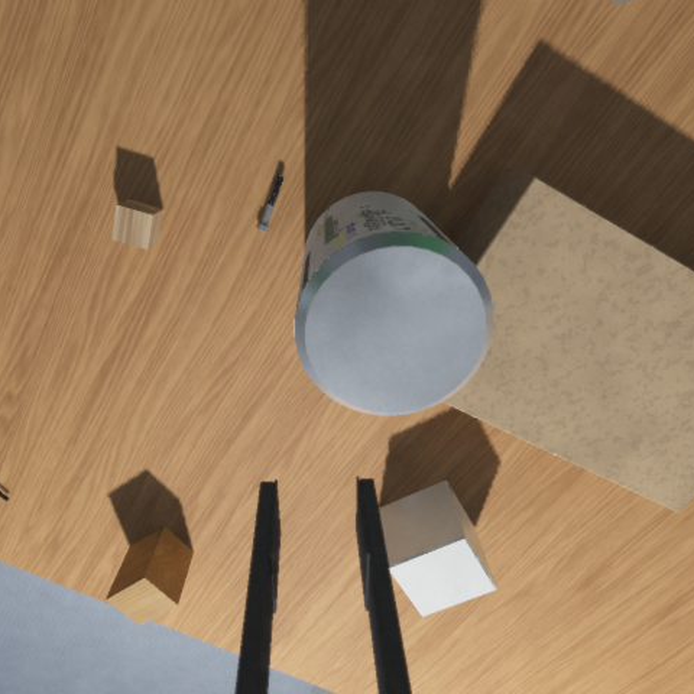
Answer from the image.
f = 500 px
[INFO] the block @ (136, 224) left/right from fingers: 0.090 m left
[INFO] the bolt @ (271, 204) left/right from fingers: 0.021 m left
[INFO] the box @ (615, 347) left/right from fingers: 0.158 m right
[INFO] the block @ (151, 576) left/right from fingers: 0.108 m left
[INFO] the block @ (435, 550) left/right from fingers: 0.074 m right
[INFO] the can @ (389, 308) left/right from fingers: 0.027 m right
